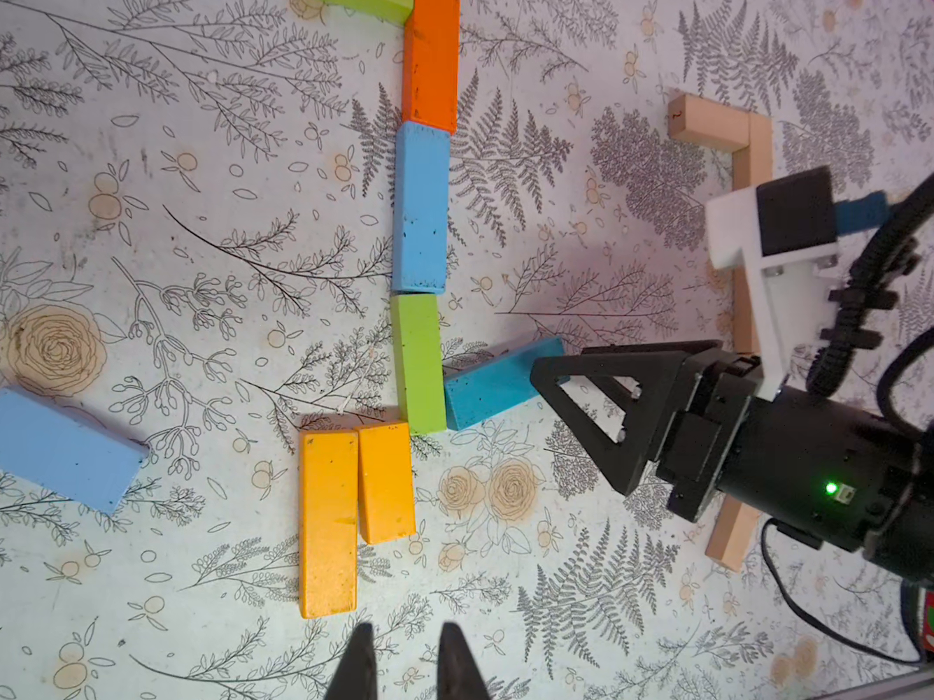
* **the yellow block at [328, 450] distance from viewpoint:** 24.3 cm.
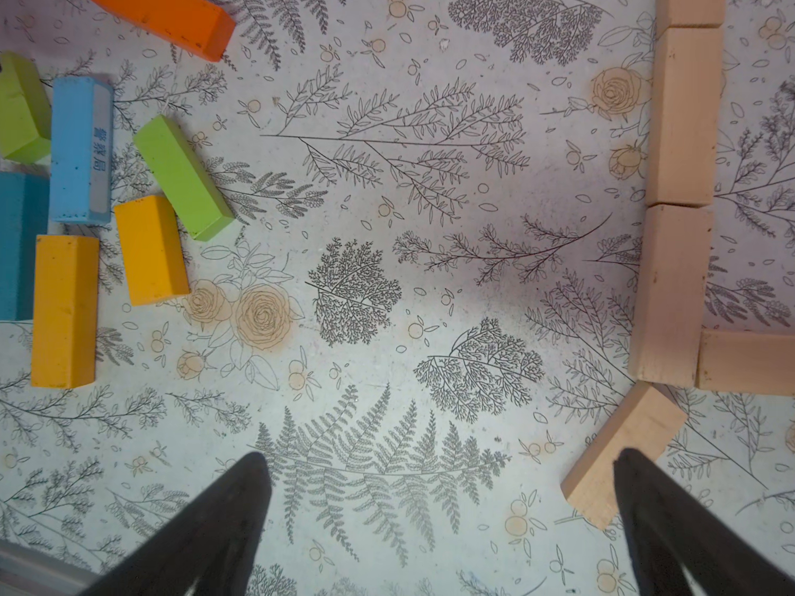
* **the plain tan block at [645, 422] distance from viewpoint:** 19.3 cm.
